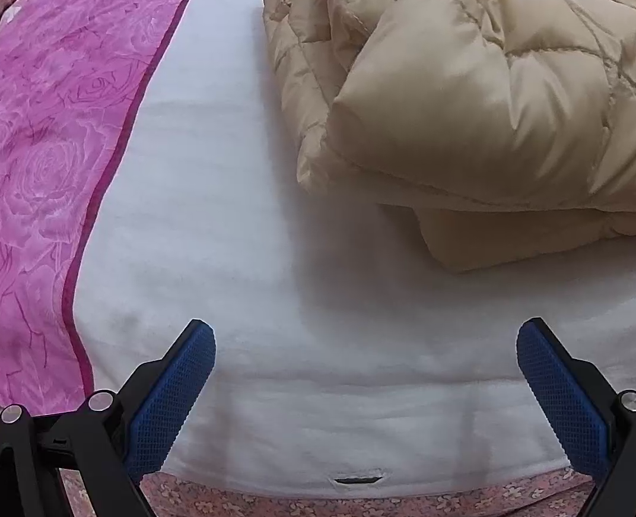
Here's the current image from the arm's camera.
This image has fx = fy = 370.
1. If you measured straight from the surface at 326,391 to the surface at 445,15 with a ruler, what would you get?
Around 13.9 cm
2. In this picture, how far from the camera is the surface at 293,481?
Around 14.3 cm
3. Is the surface at 326,391 nearer to the point the photo was taken from than the surface at 78,43?
Yes
4. Estimate how far the surface at 597,218 lies from the surface at 293,481 in the physical scene.
Around 17.2 cm
5. Tell me by how much the surface at 597,218 is farther from the camera than the surface at 445,15.
Around 4.5 cm
6. What's the z-distance of the surface at 616,334 from the camera?
Around 12.2 cm
7. How much is the distance from the surface at 301,327 to the surface at 616,334?
Around 14.2 cm
